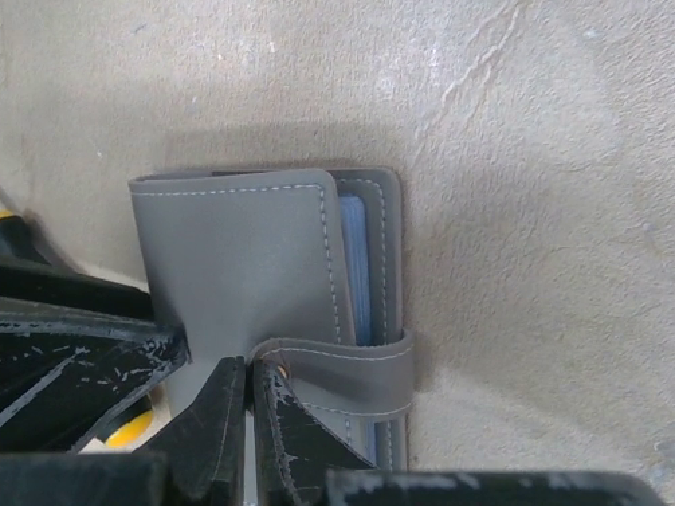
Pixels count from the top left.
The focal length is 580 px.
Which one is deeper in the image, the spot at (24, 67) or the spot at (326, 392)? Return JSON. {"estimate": "spot at (24, 67)"}
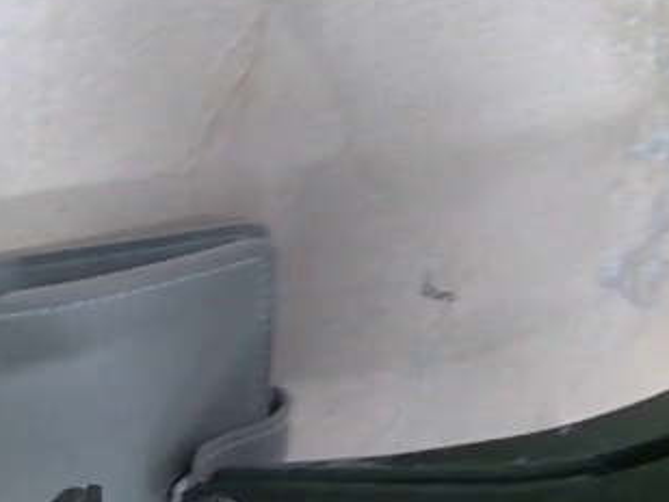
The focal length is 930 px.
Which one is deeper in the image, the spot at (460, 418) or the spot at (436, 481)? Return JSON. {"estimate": "spot at (460, 418)"}
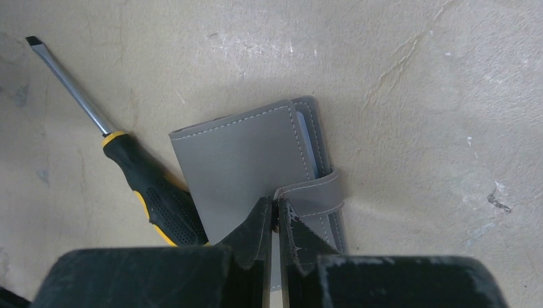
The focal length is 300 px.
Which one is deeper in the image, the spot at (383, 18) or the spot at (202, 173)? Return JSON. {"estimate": "spot at (202, 173)"}
